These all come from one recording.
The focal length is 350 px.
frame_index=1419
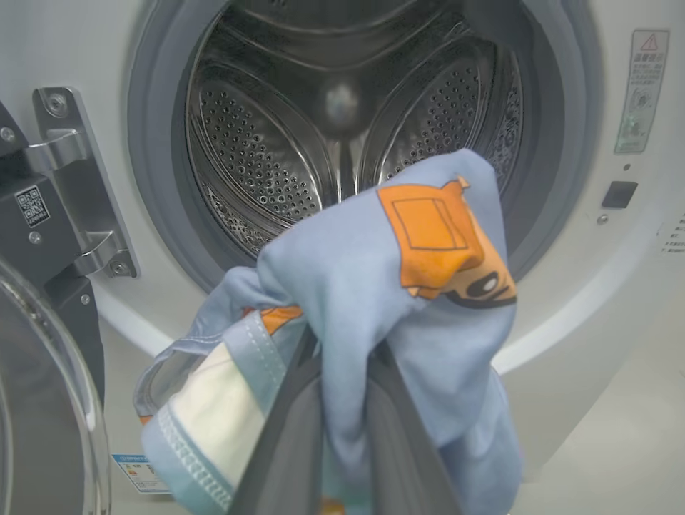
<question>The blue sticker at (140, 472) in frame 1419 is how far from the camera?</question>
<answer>Estimated at 38.5 cm.</answer>
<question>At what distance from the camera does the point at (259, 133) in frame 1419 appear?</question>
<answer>Approximately 59.2 cm.</answer>
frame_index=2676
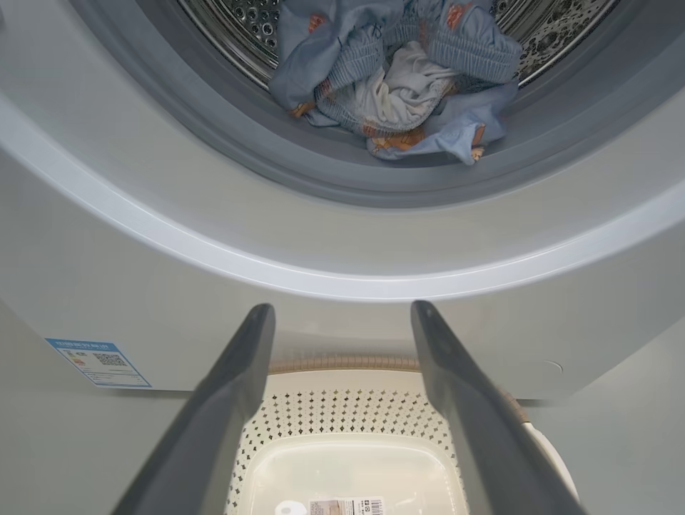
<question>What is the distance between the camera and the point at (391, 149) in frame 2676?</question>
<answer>Estimated at 21.9 cm.</answer>
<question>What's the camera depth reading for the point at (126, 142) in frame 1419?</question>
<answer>Close to 23.4 cm.</answer>
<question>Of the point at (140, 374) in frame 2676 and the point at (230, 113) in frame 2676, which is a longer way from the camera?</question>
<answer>The point at (140, 374) in frame 2676 is further.</answer>
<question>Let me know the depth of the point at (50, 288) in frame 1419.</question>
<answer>Close to 22.9 cm.</answer>
